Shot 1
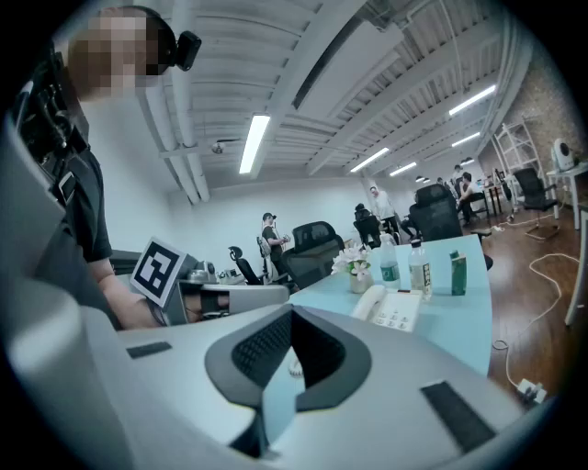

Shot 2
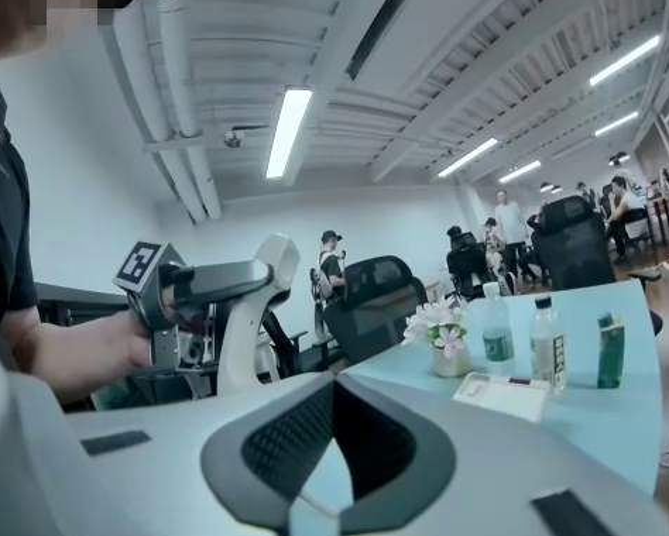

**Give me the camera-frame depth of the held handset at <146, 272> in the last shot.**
Estimated at 0.2 m.

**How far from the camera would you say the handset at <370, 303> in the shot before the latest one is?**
Estimated at 0.3 m.

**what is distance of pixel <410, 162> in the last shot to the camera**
Roughly 3.8 m from the viewpoint.

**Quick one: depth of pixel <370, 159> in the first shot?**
About 3.3 m from the camera.

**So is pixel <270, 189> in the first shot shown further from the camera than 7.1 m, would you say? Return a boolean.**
false

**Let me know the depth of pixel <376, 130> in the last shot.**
Its depth is about 2.7 m.

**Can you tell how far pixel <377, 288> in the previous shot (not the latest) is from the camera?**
It's 0.4 m away.

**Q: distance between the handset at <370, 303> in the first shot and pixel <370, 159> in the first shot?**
Best guess: 4.2 m.

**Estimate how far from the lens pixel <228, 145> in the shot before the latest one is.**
Somewhere near 2.1 m.

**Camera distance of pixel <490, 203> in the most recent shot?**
I'd say 4.3 m.

